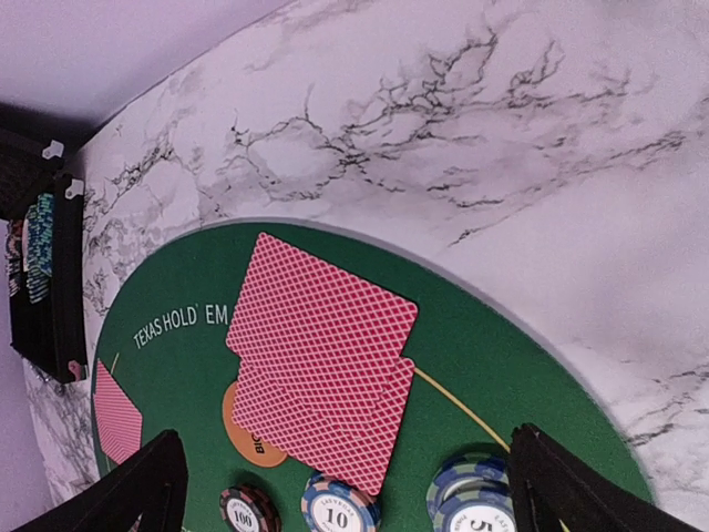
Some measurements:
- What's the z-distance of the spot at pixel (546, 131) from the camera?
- 121 mm.
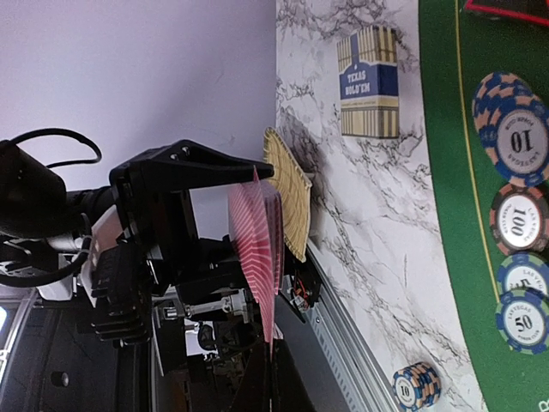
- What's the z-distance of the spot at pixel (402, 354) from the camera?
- 226 mm.
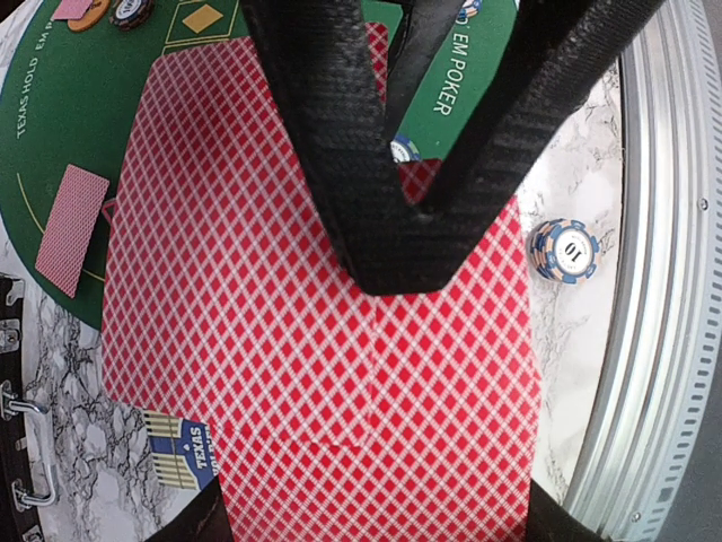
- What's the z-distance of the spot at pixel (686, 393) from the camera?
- 232 mm.
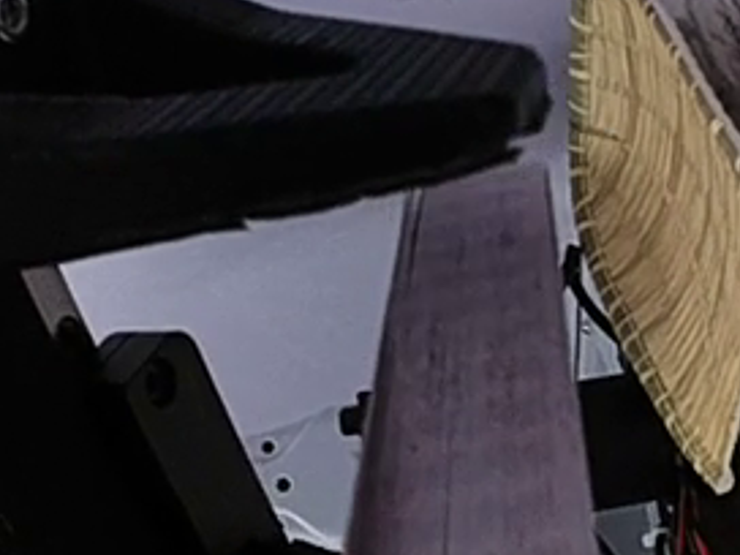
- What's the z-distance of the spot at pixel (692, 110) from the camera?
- 282 mm.
